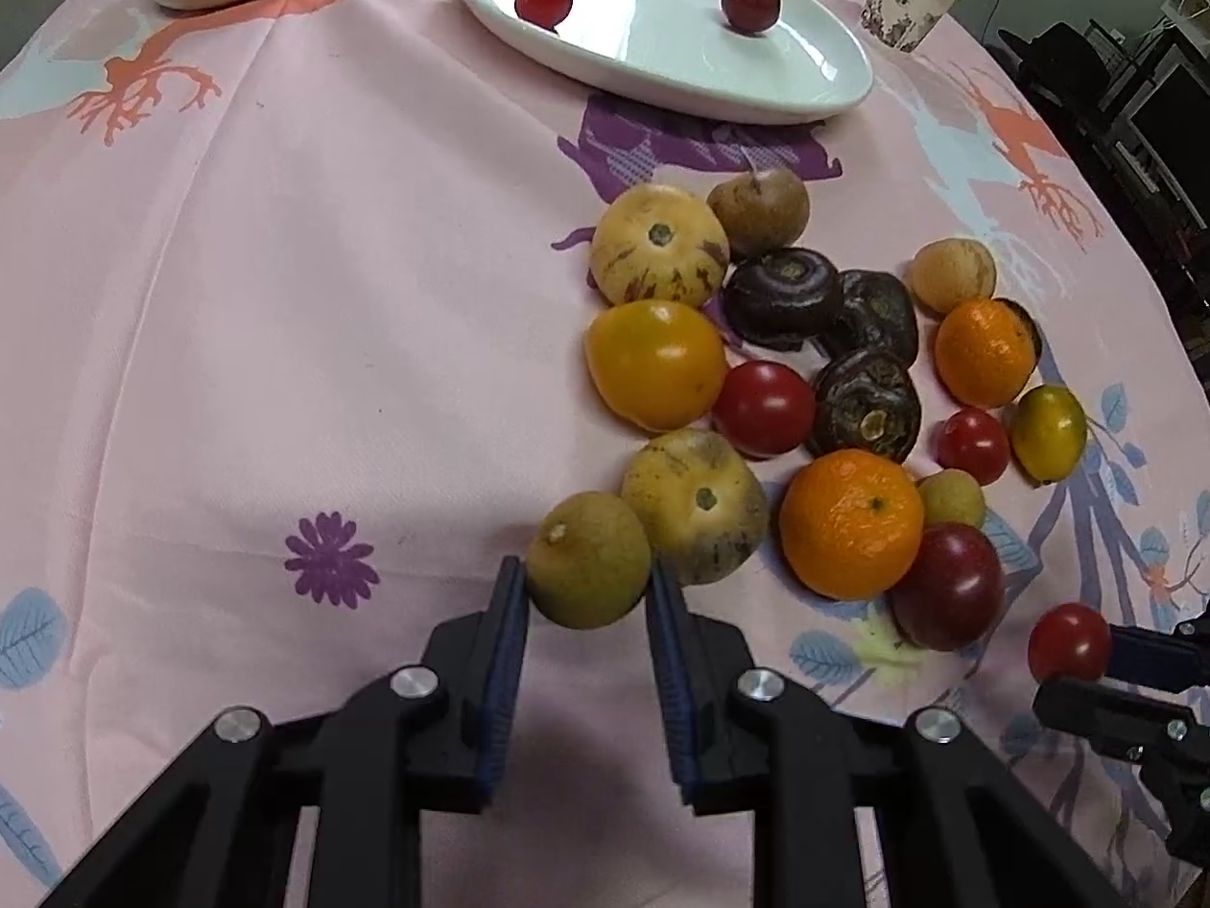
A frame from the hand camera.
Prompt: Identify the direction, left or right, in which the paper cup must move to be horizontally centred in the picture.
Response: Left.

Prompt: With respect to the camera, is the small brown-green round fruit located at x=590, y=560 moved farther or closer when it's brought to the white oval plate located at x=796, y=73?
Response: Farther.

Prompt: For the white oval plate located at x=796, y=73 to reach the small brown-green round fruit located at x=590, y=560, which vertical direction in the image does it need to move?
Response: Down.

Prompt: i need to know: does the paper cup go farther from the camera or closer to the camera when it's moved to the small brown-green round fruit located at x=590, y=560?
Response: Closer.

